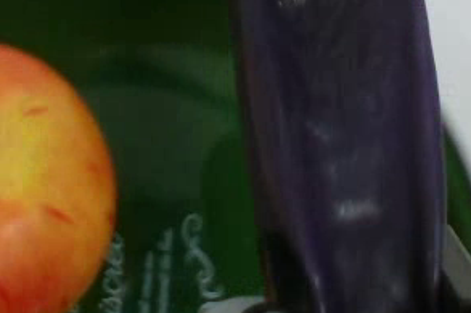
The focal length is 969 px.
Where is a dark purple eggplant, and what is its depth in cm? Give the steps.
Pixel: (341, 110)
Endpoints: (248, 149), (440, 120)
Span in pixels = √((440 − 248)² + (149 − 120)²) = 194 px
Physical span ≈ 3.6 cm
Distance = focal length × physical span / span in pixels = 969 × 3.6 / 194 = 18.0 cm
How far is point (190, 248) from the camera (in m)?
0.304
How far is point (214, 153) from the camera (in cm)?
30.9
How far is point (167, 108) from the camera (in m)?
0.310
